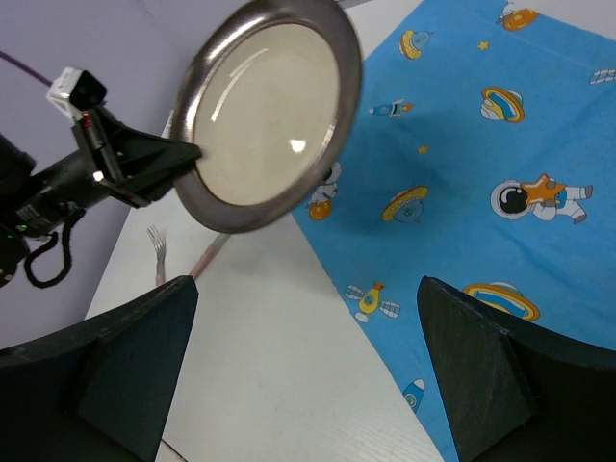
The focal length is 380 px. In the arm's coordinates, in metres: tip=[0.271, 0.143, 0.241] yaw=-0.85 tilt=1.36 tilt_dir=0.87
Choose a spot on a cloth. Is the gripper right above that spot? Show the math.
Cloth: pixel (481, 173)
Spot straight below the gripper: (468, 354)
Error right in the image ~ 0.044 m
Error up in the image ~ 0.169 m
Image right, in the arm's axes = (cos(yaw), sin(yaw)) = (cos(-0.85), sin(-0.85)) = (0.660, -0.751)
Image up, in the arm's axes = (-sin(yaw), cos(yaw)) = (0.751, 0.660)
Move = error right * image right + error up * image up = 0.044 * (0.660, -0.751) + 0.169 * (0.751, 0.660) = (0.156, 0.078) m
Target = tip + move = (0.271, 0.143) + (0.156, 0.078) = (0.427, 0.221) m
Length of the move = sqrt(0.156**2 + 0.078**2) = 0.174 m
Lined up (within 0.02 m)? 0.174 >= 0.02, so no
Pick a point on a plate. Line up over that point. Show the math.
Plate: pixel (265, 125)
Spot straight below the gripper: (468, 354)
Error right in the image ~ -0.109 m
Error up in the image ~ 0.200 m
Image right, in the arm's axes = (cos(yaw), sin(yaw)) = (cos(-0.85), sin(-0.85)) = (0.660, -0.751)
Image up, in the arm's axes = (-sin(yaw), cos(yaw)) = (0.751, 0.660)
Move = error right * image right + error up * image up = -0.109 * (0.660, -0.751) + 0.200 * (0.751, 0.660) = (0.078, 0.214) m
Target = tip + move = (0.271, 0.143) + (0.078, 0.214) = (0.349, 0.357) m
Length of the move = sqrt(0.078**2 + 0.214**2) = 0.228 m
Lined up before moving (within 0.02 m)? 0.228 >= 0.02, so no
